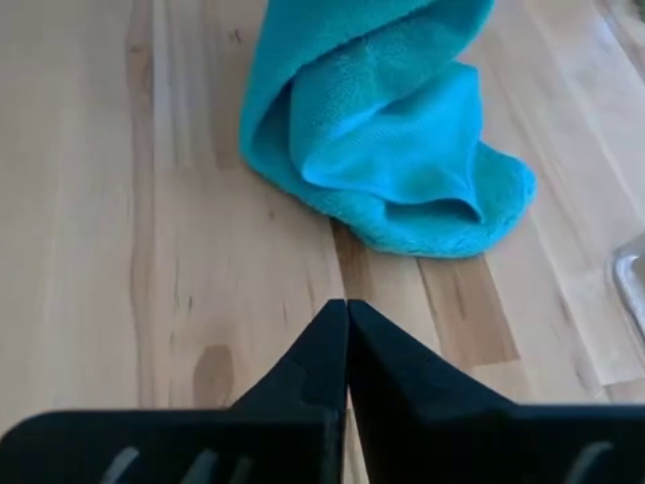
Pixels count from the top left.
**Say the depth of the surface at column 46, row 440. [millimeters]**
About 35 mm.

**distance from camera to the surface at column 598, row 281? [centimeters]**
The surface at column 598, row 281 sits about 26.1 cm away.

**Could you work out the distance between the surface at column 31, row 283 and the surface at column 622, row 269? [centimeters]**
The distance is about 31.8 cm.

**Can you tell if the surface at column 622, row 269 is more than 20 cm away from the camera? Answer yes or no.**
yes

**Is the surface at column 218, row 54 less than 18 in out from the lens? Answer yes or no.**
yes

